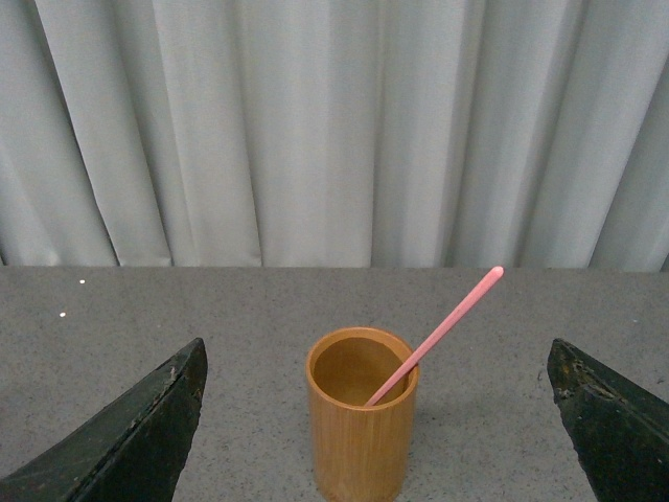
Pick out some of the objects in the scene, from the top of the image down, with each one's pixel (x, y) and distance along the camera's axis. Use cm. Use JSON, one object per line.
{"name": "gray curtain", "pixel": [465, 133], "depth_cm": 58.0}
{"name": "orange cup", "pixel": [360, 452], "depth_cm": 29.1}

